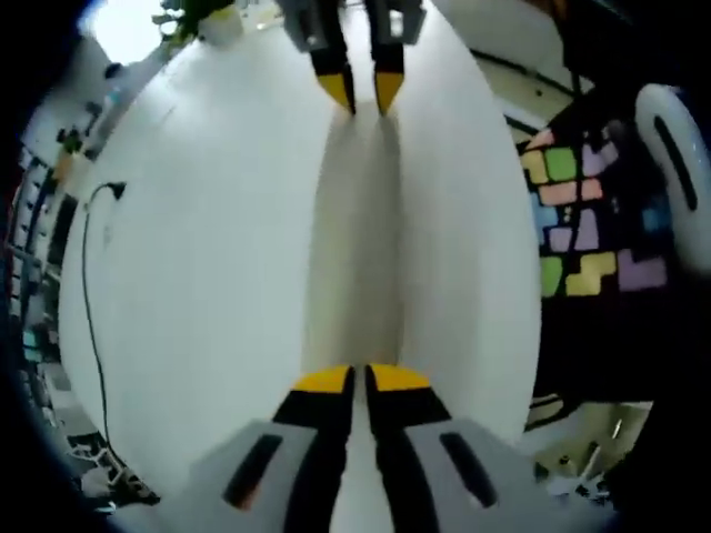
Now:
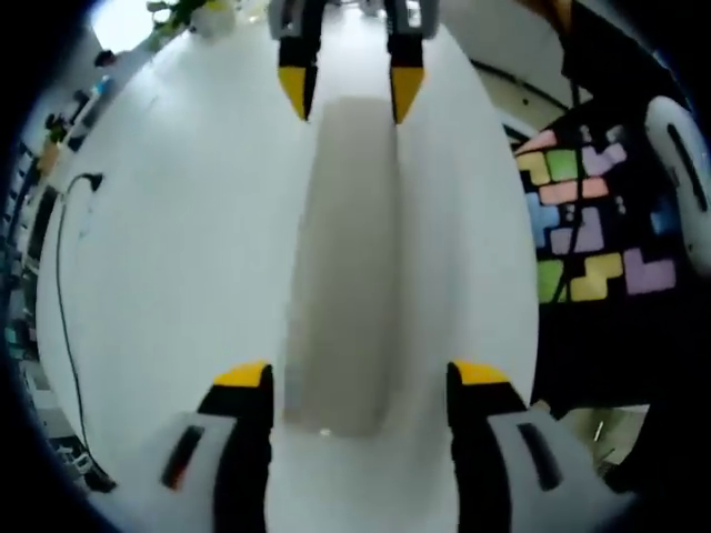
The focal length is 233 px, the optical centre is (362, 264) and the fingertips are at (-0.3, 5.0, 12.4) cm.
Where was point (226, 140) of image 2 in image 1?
[243, 144]
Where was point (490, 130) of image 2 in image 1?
[494, 126]
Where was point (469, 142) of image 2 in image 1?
[473, 140]
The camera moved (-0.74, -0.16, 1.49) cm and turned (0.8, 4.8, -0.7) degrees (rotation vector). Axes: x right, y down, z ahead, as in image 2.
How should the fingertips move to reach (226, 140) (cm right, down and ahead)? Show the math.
Same point in image 1: (243, 144)
Lens distortion: too large to triangulate
Depth by eye ≈ 17.5 cm
Right of the camera ≈ -13.3 cm
Down from the camera ≈ -12.1 cm
From the fingertips = (right, down, depth) - fingertips = (-13.3, -12.1, 17.5) - (-0.3, 5.0, 12.4) = (-13.0, -17.1, 5.1) cm
Between the fingers? no
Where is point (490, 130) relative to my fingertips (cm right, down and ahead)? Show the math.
Same point in image 1: (494, 126)
Lens distortion: too large to triangulate
Depth by eye ≈ 18.6 cm
Right of the camera ≈ 13.4 cm
Down from the camera ≈ -13.9 cm
From the fingertips = (right, down, depth) - fingertips = (13.4, -13.9, 18.6) - (-0.3, 5.0, 12.4) = (13.7, -18.9, 6.2) cm
Between the fingers? no
